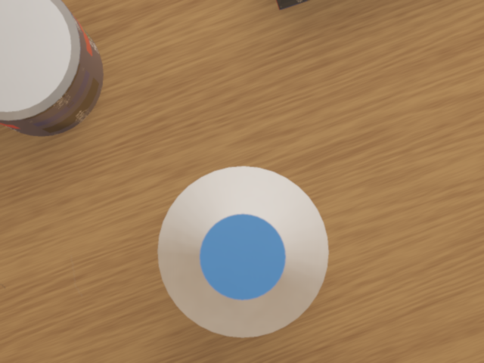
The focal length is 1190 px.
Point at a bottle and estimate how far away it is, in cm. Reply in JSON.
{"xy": [243, 252], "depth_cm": 41.3}
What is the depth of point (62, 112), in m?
0.646
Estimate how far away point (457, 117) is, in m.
0.716
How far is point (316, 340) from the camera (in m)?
0.711
